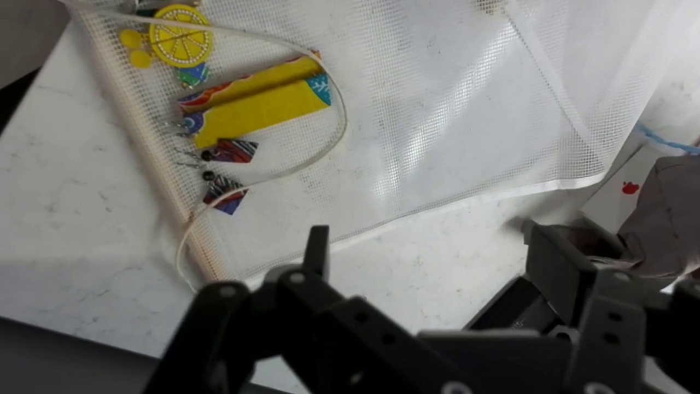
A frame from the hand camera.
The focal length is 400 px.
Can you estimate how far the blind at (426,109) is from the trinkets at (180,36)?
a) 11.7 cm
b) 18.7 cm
b) 18.7 cm
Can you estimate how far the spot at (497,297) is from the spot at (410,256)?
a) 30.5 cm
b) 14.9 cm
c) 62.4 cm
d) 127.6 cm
b) 14.9 cm
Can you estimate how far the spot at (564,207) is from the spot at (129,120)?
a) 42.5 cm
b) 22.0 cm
a) 42.5 cm
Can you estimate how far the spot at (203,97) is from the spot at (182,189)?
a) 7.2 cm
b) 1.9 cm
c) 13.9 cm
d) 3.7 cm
a) 7.2 cm
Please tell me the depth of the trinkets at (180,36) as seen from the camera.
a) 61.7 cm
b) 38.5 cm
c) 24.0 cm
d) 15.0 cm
c) 24.0 cm
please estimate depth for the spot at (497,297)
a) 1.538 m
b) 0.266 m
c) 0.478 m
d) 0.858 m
c) 0.478 m
